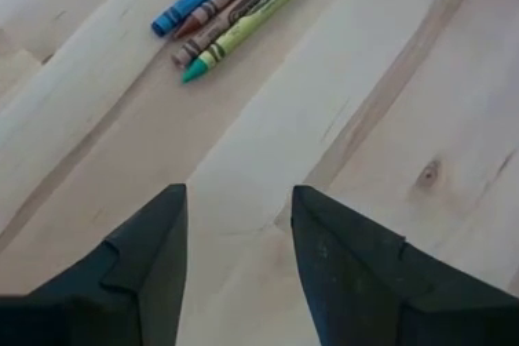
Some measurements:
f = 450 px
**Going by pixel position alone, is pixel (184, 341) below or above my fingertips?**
below

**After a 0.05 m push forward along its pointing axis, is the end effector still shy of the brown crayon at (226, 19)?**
yes

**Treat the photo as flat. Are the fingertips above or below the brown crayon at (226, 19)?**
below

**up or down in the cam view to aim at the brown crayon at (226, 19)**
up

